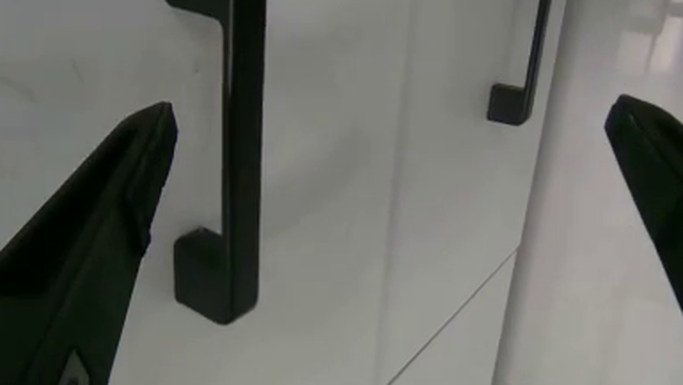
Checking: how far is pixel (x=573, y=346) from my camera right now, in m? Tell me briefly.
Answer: About 0.548 m.
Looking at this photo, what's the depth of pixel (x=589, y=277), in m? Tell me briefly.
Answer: Estimated at 0.517 m.
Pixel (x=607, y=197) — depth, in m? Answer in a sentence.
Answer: I'd estimate 0.485 m.
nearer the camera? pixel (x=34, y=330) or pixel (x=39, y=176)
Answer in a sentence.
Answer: Pretty sure it's pixel (x=34, y=330).
